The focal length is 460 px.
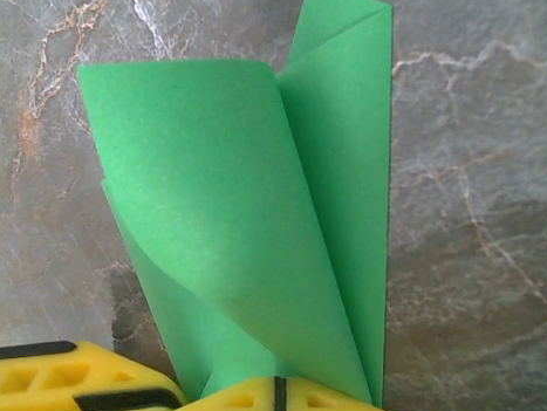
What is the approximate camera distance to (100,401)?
9.9cm

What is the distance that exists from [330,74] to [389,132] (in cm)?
1.2

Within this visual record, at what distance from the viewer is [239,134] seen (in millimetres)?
63

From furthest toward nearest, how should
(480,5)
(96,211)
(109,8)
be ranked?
(96,211)
(109,8)
(480,5)

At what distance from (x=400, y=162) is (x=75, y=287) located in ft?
0.36

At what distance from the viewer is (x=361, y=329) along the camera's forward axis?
0.08 metres

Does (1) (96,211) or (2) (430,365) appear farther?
(1) (96,211)

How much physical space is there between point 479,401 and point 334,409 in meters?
0.02

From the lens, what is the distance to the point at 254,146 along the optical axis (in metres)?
0.07

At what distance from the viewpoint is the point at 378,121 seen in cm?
6.5

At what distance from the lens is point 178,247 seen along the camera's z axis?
66 millimetres

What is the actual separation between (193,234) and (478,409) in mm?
50

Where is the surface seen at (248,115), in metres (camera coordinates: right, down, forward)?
(-0.003, -0.012, 0.064)

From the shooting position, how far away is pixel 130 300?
120mm

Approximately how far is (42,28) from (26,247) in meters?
0.07

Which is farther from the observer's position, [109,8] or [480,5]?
[109,8]

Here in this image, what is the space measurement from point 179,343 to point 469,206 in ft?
0.25

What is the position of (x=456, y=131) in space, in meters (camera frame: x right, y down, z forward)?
(0.024, -0.010, 0.060)

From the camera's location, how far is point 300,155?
74 millimetres

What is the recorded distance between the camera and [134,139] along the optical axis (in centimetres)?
6.1

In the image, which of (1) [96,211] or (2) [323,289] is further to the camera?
(1) [96,211]

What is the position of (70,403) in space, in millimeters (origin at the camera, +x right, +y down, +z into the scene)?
(-43, 42, 96)

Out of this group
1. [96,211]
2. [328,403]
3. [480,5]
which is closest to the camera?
[480,5]
